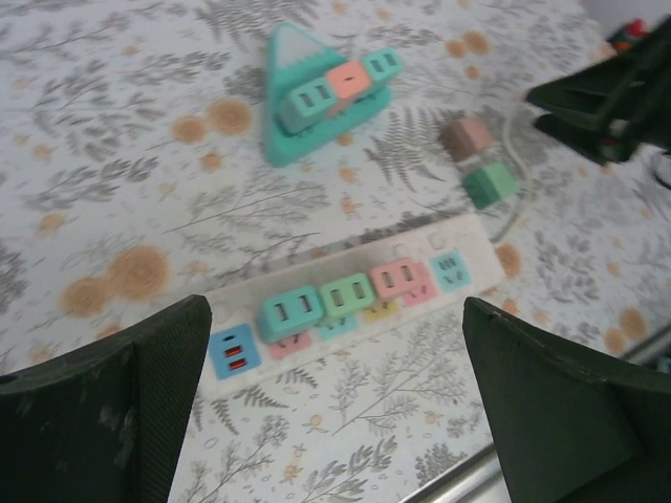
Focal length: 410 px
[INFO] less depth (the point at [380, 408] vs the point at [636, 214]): The point at [380, 408].
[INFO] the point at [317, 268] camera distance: 14 in.
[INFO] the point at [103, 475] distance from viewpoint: 3 in.
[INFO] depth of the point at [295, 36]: 16 in.
